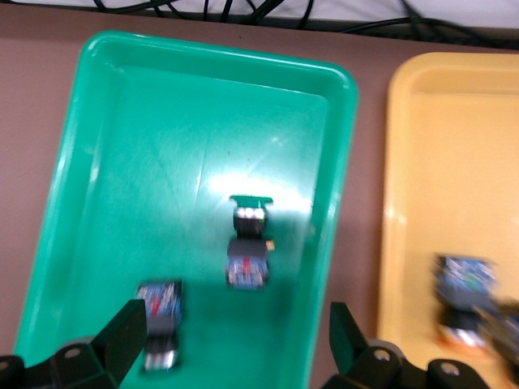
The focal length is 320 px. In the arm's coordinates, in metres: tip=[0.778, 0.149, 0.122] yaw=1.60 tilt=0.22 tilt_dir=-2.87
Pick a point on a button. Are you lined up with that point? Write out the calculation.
Button: pixel (464, 304)
Spot straight below the gripper: (253, 279)
Gap right in the image ≈ 0.169 m
Gap up in the image ≈ -0.023 m
Image right, in the arm's axes = (cos(yaw), sin(yaw)) = (cos(1.60), sin(1.60)) = (-0.029, 1.000)
Image up, in the arm's axes = (-sin(yaw), cos(yaw)) = (-1.000, -0.029)
Move = gap right · image right + gap up · image up = 0.169 · (-0.029, 1.000) + (-0.023) · (-1.000, -0.029) = (0.018, 0.170) m
Target = tip + move = (0.778, 0.149) + (0.018, 0.170) = (0.796, 0.319) m
Length of the move = √(0.018² + 0.170²) = 0.171 m
Lined up (within 0.02 m)? 0.171 ≥ 0.02, so no
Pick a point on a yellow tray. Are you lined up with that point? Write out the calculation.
Yellow tray: pixel (454, 162)
Spot straight below the gripper: (253, 279)
Gap right in the image ≈ 0.182 m
Gap up in the image ≈ 0.098 m
Image right, in the arm's axes = (cos(yaw), sin(yaw)) = (cos(1.60), sin(1.60)) = (-0.029, 1.000)
Image up, in the arm's axes = (-sin(yaw), cos(yaw)) = (-1.000, -0.029)
Move = gap right · image right + gap up · image up = 0.182 · (-0.029, 1.000) + 0.098 · (-1.000, -0.029) = (-0.103, 0.179) m
Target = tip + move = (0.778, 0.149) + (-0.103, 0.179) = (0.675, 0.328) m
Length of the move = √((-0.103)² + 0.179²) = 0.207 m
Lined up (within 0.02 m)? 0.207 ≥ 0.02, so no
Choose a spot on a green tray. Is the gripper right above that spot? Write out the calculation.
Green tray: pixel (203, 121)
Spot straight below the gripper: (253, 279)
Gap right in the image ≈ -0.047 m
Gap up in the image ≈ 0.141 m
Image right, in the arm's axes = (cos(yaw), sin(yaw)) = (cos(1.60), sin(1.60)) = (-0.029, 1.000)
Image up, in the arm's axes = (-sin(yaw), cos(yaw)) = (-1.000, -0.029)
Move = gap right · image right + gap up · image up = -0.047 · (-0.029, 1.000) + 0.141 · (-1.000, -0.029) = (-0.140, -0.051) m
Target = tip + move = (0.778, 0.149) + (-0.140, -0.051) = (0.638, 0.098) m
Length of the move = √((-0.140)² + (-0.051)²) = 0.149 m
Lined up (within 0.02 m)? 0.149 ≥ 0.02, so no
